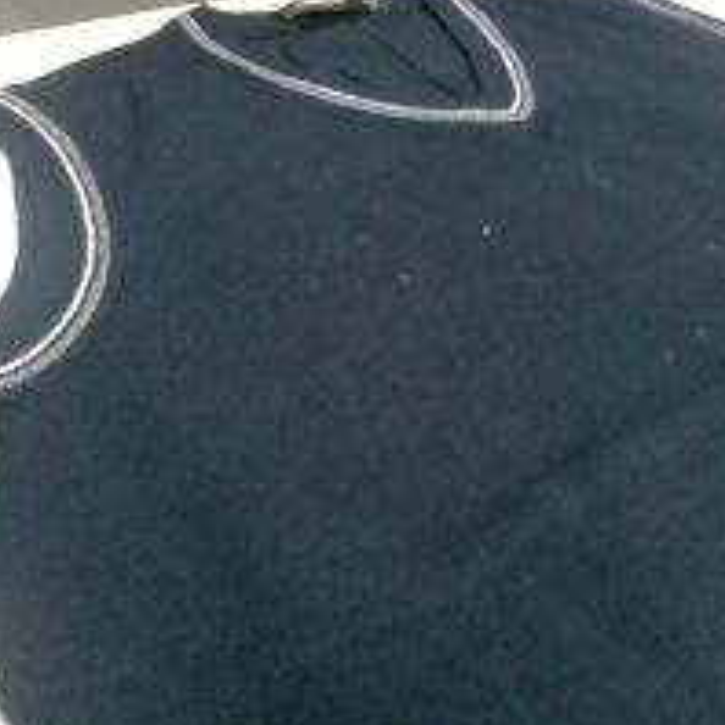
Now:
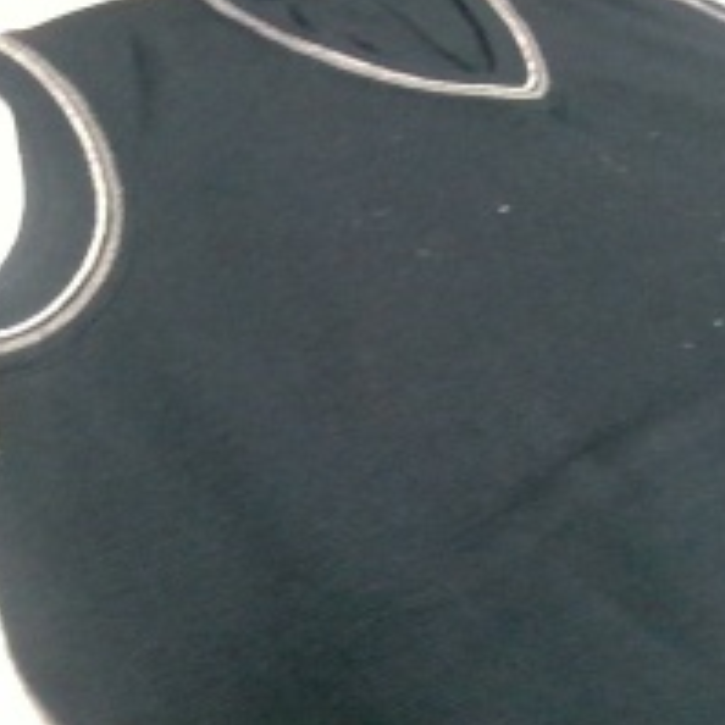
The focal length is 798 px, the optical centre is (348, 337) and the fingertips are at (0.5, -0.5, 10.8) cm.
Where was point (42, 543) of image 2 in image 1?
[20, 575]
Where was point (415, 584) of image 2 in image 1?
[383, 603]
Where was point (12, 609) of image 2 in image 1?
out of view
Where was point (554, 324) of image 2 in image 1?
[534, 340]
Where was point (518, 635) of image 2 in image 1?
[487, 651]
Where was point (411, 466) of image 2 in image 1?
[386, 487]
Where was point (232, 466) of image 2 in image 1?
[207, 494]
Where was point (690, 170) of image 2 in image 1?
[676, 181]
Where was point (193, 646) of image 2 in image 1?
[162, 670]
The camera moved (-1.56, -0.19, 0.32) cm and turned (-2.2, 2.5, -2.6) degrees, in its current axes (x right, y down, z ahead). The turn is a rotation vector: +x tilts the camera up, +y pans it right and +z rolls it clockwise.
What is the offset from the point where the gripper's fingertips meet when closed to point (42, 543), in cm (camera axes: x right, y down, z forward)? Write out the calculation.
Match in image 1: (20, 575)
Lens distortion: small
With the camera's turn undone = (20, 575) rotated by (2.2, -2.5, 2.6) degrees = (-28, 530)
Shift in x = -28 - 42 = -70 px
Pixels from centre = -28 - 348 = -376 px
Depth = (focal length · move right - pixels from centre · move ahead) / shift = (798 · (-1.56) - (-376) · 0.32) / (-70) = (-1244.88 - (-120.32)) / (-70) = -1124.56 / (-70) = 16.1 cm
Right of the camera = (x - centre x) · depth / focal length = (42 - 348) · 16.1 / 798 = -6.2 cm
Down from the camera = (y - centre y) · depth / focal length = (543 - 337) · 16.1 / 798 = 4.2 cm
Offset = (right, down, depth) - fingertips = (-6.2, 4.2, 16.1) - (0.5, -0.5, 10.8) = (-6.7, 4.7, 5.3) cm
Between the fingers? no
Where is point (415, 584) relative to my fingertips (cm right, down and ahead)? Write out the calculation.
Match in image 1: (383, 603)
Lens distortion: small
With the camera's turn undone = (383, 603) rotated by (2.2, -2.5, 2.6) degrees = (337, 570)
Shift in x = 337 - 415 = -78 px
Pixels from centre = 337 - 348 = -11 px
Depth = (focal length · move right - pixels from centre · move ahead) / shift = (798 · (-1.56) - (-11) · 0.32) / (-78) = (-1244.88 - (-3.52)) / (-78) = -1241.36 / (-78) = 15.9 cm
Right of the camera = (x - centre x) · depth / focal length = (415 - 348) · 15.9 / 798 = 1.3 cm
Down from the camera = (y - centre y) · depth / focal length = (584 - 337) · 15.9 / 798 = 4.9 cm
Offset = (right, down, depth) - fingertips = (1.3, 4.9, 15.9) - (0.5, -0.5, 10.8) = (0.8, 5.4, 5.1) cm
Between the fingers? no
